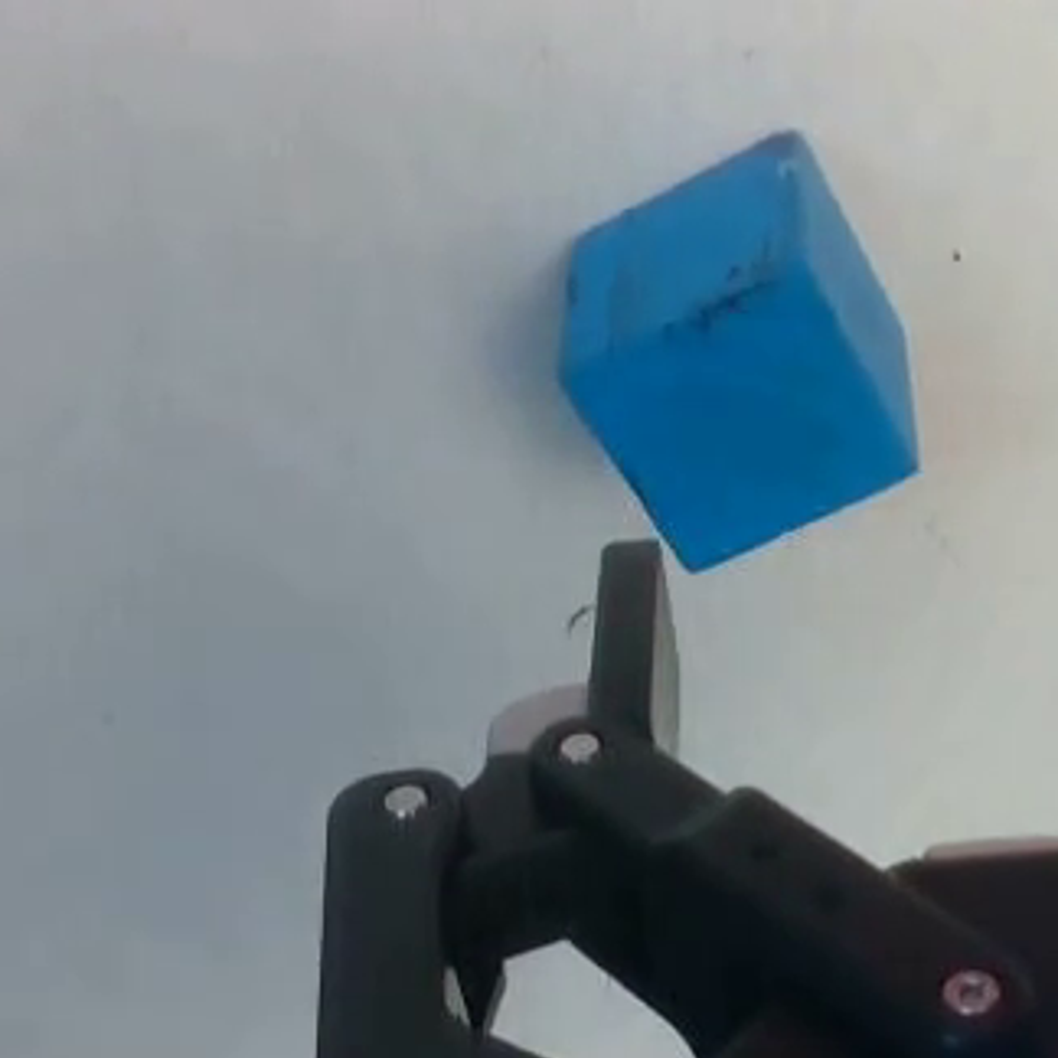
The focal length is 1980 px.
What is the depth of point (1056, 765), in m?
0.475
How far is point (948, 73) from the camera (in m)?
0.359
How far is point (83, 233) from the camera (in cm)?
37.9
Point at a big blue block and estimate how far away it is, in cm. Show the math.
Position in the image: (733, 334)
Edges: (654, 199), (813, 518)
Apparent span = √((813 - 654)² + (518 - 199)²) = 356 px
True span ≈ 6.6 cm
Distance = focal length × true span / apparent span = 1980 × 6.6 / 356 = 36.7 cm
